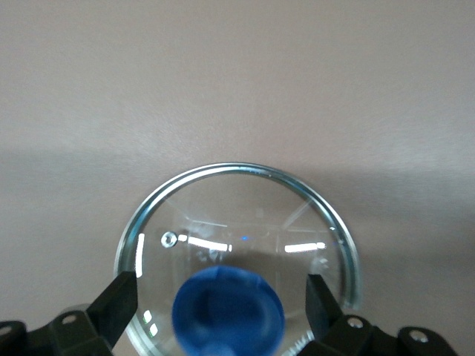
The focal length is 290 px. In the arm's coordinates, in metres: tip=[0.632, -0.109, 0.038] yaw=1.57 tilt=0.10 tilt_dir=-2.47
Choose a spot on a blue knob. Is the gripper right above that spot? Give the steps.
Blue knob: pixel (228, 311)
Going straight down, the gripper lands at: (221, 289)
Gap right in the image ≈ 0.004 m
Gap up in the image ≈ -0.012 m
Image right, in the arm's axes = (cos(yaw), sin(yaw)) = (cos(1.57), sin(1.57)) = (0.001, 1.000)
Image up, in the arm's axes = (-sin(yaw), cos(yaw)) = (-1.000, 0.001)
Move = gap right × image right + gap up × image up = 0.004 × (0.001, 1.000) + (-0.012) × (-1.000, 0.001) = (0.012, 0.004) m
New position = tip + move = (0.632, -0.109) + (0.012, 0.004) = (0.644, -0.105) m
Distance to move = √(0.012² + 0.004²) = 0.013 m
Lined up (within 0.02 m)? 0.013 < 0.02, so yes
